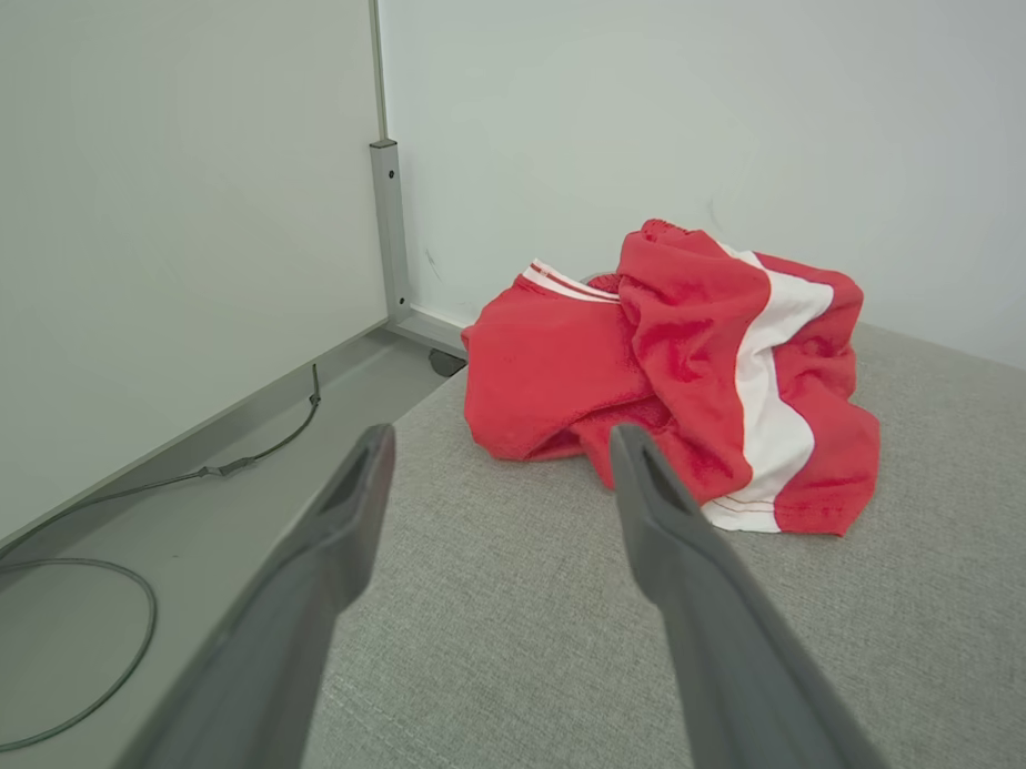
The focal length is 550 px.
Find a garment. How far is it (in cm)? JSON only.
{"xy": [675, 365], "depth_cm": 28.9}
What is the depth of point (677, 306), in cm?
31.5
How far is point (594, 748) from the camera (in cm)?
21.0
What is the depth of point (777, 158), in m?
0.58
